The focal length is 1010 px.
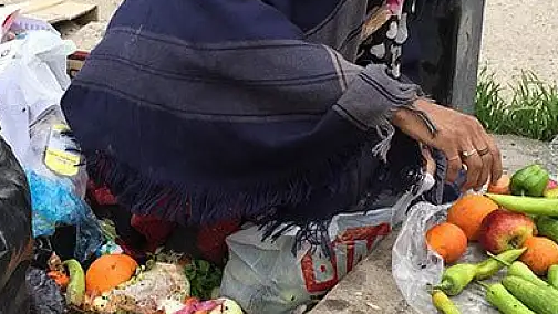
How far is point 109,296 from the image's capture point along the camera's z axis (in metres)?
2.58

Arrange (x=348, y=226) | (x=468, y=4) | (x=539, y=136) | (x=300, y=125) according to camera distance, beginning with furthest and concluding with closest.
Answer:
(x=539, y=136), (x=468, y=4), (x=348, y=226), (x=300, y=125)

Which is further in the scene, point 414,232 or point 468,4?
point 468,4

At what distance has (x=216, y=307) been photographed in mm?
2539

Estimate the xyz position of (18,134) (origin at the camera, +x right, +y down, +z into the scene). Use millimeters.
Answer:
(-789, -68, 3024)

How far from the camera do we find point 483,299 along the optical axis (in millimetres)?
2491

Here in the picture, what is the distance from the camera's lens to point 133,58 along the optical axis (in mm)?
2367

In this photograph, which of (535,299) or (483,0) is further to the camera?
(483,0)

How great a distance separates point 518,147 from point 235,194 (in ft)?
5.65

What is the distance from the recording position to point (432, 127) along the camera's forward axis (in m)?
2.21

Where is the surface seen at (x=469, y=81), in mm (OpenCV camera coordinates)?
(614, -246, 3320)

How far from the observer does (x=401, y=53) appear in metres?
2.92

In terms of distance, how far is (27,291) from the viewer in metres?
2.31

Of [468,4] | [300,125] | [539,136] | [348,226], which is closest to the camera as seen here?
[300,125]

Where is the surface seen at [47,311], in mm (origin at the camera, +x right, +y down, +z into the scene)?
(-584, 389, 2532)

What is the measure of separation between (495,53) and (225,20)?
125 inches

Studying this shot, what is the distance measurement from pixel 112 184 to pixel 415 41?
43.4 inches

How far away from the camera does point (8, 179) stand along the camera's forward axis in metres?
2.25

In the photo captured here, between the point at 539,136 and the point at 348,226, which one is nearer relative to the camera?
the point at 348,226

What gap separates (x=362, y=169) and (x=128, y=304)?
0.68 meters

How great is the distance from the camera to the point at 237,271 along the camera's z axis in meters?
2.63

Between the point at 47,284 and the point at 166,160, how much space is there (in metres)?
0.50

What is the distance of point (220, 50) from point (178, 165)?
0.32m
